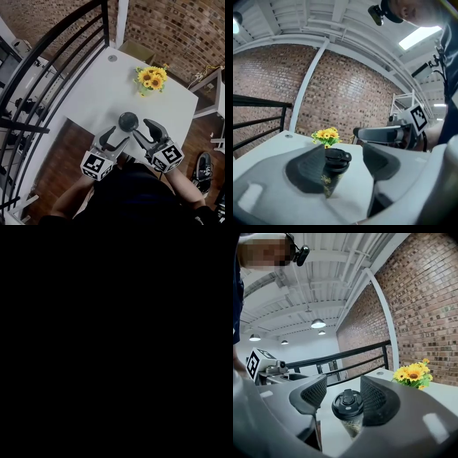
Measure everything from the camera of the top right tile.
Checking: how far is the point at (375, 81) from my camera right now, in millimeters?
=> About 1459 millimeters from the camera.
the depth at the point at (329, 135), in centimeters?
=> Estimated at 37.9 centimeters.
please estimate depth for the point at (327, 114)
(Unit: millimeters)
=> About 1188 millimeters from the camera.
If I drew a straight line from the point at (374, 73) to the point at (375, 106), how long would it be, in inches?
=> It's about 31.6 inches.
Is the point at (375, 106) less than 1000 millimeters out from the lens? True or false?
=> false
